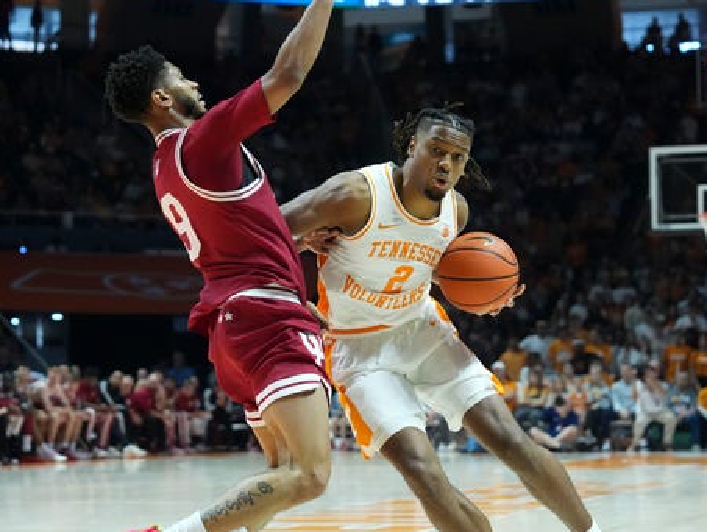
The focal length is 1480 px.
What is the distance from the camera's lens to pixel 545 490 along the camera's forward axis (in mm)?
5194

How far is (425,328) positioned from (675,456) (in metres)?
12.7

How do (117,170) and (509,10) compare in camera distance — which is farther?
(509,10)

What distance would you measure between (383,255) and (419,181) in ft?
0.97

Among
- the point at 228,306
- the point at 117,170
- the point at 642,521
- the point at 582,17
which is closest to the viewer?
the point at 228,306

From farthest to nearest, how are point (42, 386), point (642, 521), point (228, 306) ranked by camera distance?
point (42, 386), point (642, 521), point (228, 306)

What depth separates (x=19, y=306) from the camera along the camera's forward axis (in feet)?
76.1

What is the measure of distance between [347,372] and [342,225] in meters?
0.55

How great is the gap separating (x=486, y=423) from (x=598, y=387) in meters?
14.2

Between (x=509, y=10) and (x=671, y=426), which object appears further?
(x=509, y=10)

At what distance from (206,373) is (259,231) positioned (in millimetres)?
21094

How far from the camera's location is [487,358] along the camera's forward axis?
23581mm

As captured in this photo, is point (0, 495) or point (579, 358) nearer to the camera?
point (0, 495)

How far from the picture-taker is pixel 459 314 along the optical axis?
25.0 metres

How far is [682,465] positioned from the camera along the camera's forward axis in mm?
15501

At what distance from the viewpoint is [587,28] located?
31856mm

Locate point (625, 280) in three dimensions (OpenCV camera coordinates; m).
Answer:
(4.47, 0.23, 24.34)

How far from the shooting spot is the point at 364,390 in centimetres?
526

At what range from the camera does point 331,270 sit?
17.7 ft

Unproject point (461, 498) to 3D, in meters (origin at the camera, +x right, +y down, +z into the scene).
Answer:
(0.37, 0.80, 5.05)

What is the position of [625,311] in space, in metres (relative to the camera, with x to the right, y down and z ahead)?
(4.23, 0.71, 23.02)

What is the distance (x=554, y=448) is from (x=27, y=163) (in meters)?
11.8

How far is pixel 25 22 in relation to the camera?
3202 centimetres
